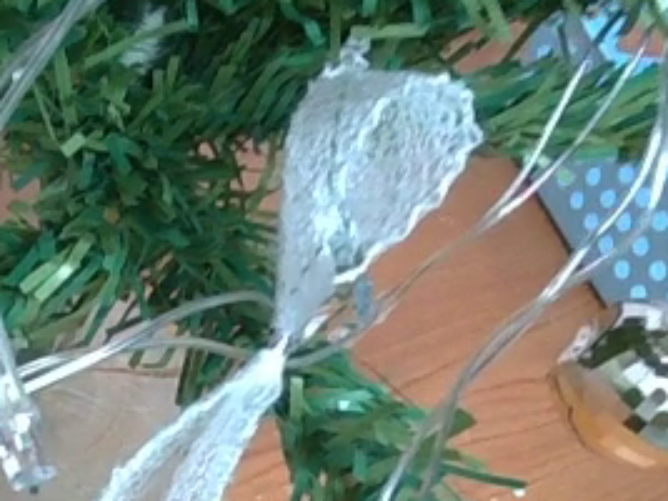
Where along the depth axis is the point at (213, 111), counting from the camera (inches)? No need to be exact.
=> 6 inches
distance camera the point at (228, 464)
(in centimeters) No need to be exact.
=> 12 centimeters
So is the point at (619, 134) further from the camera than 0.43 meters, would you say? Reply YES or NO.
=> NO
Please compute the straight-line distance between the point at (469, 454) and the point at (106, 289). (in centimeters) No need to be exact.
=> 25 centimeters
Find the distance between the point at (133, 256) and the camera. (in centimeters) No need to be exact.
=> 15 centimeters
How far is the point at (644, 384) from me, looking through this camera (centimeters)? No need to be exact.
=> 21 centimeters
